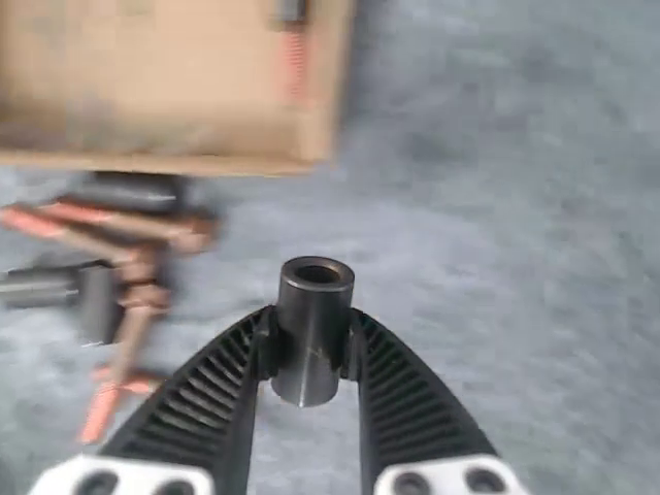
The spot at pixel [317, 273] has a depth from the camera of 118 millimetres.
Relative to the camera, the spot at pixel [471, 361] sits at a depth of 199 millimetres.
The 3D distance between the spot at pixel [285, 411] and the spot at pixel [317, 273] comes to 118 millimetres.
